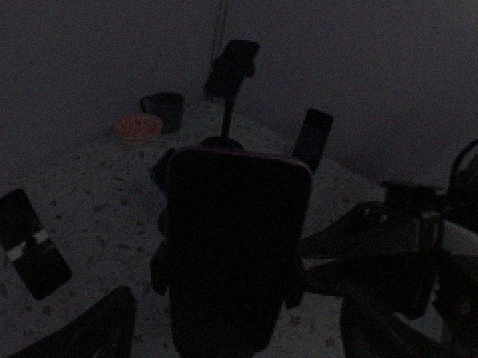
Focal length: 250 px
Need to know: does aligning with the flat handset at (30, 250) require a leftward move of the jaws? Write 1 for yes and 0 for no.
1
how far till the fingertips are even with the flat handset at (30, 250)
4.7 inches.
